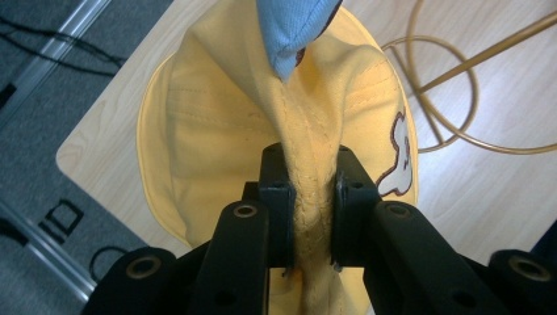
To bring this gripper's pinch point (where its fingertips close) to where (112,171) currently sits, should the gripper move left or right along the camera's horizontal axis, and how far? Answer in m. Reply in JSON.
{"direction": "left", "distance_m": 0.250}

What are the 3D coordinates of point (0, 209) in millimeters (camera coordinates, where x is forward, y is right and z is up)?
(1090, -1068, -198)

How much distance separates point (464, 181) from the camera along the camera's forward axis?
1.260ft

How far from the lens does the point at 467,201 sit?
0.38m

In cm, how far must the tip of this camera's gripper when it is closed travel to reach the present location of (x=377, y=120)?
5.4

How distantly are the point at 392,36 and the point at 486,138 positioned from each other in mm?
190

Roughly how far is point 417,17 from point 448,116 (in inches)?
5.63

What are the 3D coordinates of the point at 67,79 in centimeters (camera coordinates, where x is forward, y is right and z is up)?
(106.9, -79.7, 29.7)

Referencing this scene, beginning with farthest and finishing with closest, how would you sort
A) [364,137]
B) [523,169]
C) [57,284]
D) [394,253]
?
1. [57,284]
2. [523,169]
3. [364,137]
4. [394,253]

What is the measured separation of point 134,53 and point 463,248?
1.755 feet

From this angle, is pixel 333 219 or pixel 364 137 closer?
pixel 333 219

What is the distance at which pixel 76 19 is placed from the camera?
1064mm

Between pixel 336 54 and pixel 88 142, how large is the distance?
411mm

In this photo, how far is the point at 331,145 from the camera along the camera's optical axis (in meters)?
0.09

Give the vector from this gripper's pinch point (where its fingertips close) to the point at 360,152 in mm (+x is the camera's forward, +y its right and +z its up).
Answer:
(24, 30, 10)

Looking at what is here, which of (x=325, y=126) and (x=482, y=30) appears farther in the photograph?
(x=482, y=30)

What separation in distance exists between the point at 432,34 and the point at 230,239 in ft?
1.43

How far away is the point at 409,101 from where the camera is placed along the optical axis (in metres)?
0.39

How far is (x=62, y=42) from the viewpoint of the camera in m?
1.07

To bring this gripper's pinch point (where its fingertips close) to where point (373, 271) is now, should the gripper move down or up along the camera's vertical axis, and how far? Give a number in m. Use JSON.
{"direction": "down", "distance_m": 0.023}

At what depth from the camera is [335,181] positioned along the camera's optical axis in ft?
0.29

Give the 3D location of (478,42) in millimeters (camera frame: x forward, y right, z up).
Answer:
(386, 274, 157)

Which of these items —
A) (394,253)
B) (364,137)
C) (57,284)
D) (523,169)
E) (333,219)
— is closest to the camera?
(394,253)

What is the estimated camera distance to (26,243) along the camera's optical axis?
42.55 inches

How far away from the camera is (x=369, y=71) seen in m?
0.14

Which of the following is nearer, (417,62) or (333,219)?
(333,219)

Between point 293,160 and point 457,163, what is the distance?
0.38 m
